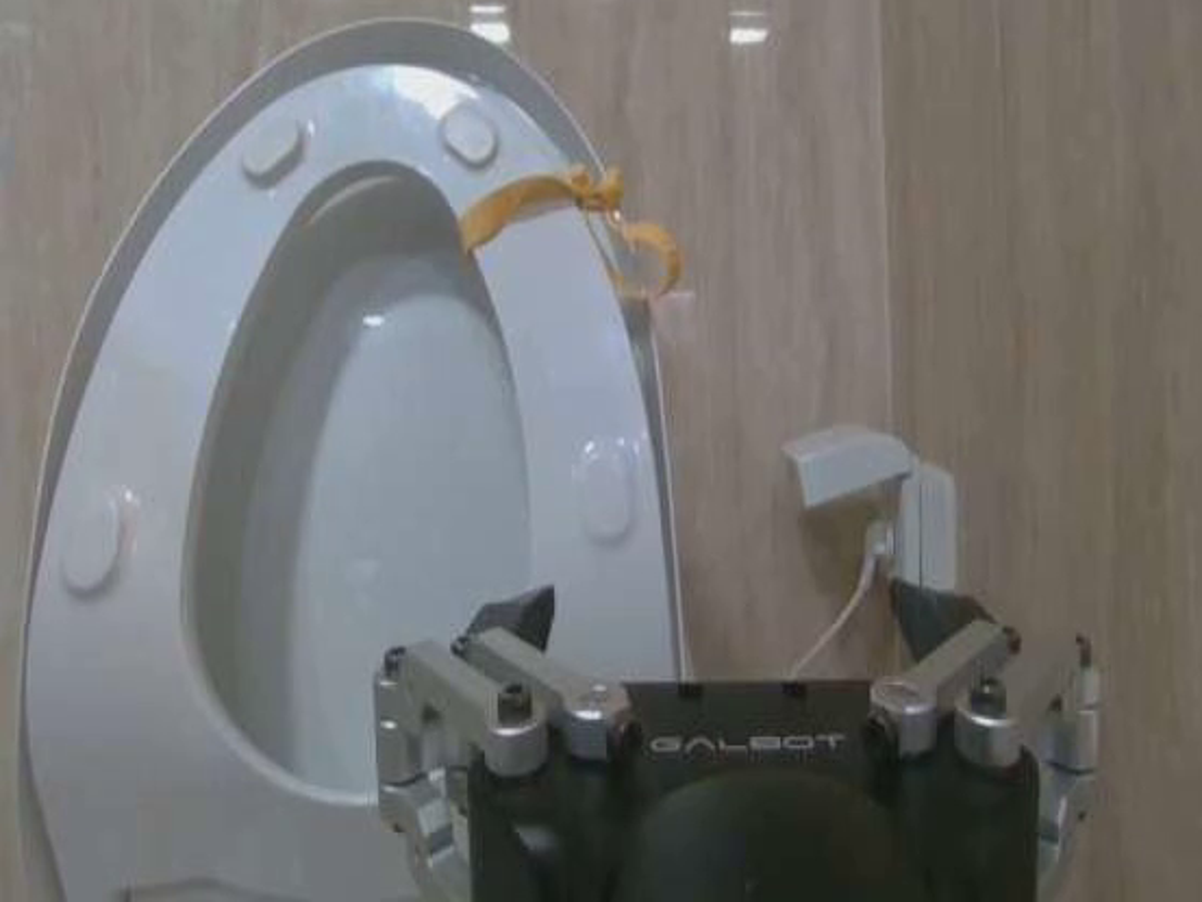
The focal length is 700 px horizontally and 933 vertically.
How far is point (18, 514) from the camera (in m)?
0.65
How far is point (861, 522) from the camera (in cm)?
75.3
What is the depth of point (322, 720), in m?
0.45
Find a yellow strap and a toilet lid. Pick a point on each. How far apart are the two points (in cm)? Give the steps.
Yellow strap: at (598, 196), depth ~ 46.2 cm
Toilet lid: at (337, 433), depth ~ 48.7 cm
Difference across the image ~ 22.0 cm
Depth difference = 48.7 - 46.2 = 2.5 cm
Straight-line distance = sqrt(difference across the image**2 + depth difference**2) = sqrt(22.0**2 + 2.5**2) = 22.1 cm
